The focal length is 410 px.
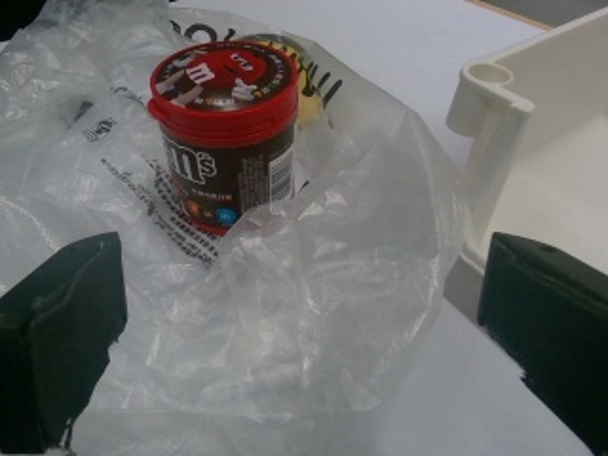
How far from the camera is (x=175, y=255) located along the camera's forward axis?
7.73 inches

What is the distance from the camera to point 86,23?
10.53 inches

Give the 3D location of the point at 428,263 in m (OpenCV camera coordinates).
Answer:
(0.040, 0.011, 0.139)

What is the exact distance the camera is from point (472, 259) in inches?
7.02

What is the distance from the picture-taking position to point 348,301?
141mm

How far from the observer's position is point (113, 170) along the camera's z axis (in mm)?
227

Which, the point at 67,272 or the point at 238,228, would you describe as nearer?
the point at 67,272

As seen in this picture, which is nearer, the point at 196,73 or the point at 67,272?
the point at 67,272

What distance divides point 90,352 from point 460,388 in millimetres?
142

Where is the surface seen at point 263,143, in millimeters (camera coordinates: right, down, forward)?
(-17, -35, 171)

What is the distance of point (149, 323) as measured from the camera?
0.517 feet

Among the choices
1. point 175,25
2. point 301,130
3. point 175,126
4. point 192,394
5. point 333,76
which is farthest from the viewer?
point 175,25

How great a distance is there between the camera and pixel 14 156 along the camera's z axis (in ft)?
0.646

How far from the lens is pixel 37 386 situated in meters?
0.058

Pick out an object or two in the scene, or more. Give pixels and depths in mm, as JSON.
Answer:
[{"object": "tub", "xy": [230, 137], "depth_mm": 164}]

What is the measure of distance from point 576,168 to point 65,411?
0.921 feet

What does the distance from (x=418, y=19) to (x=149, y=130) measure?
286mm
